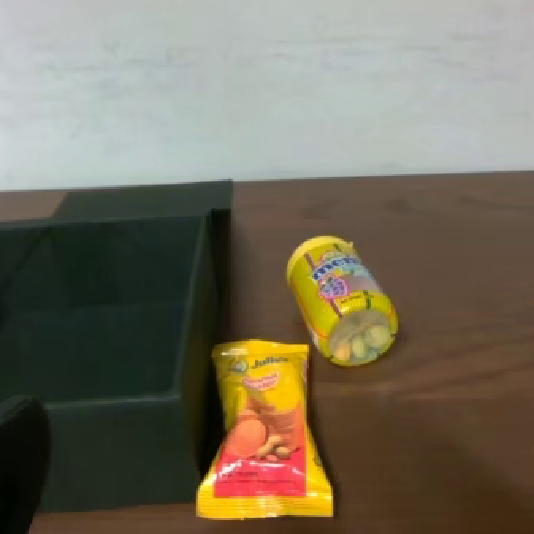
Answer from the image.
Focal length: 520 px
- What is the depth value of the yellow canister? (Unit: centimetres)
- Roughly 31.2 cm.
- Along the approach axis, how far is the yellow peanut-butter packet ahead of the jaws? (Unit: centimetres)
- Something like 10.8 cm.
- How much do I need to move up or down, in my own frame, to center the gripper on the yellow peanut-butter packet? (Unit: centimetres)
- Shift 13.6 cm down to line up.
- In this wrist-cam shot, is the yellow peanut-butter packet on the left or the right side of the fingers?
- I'd say left.
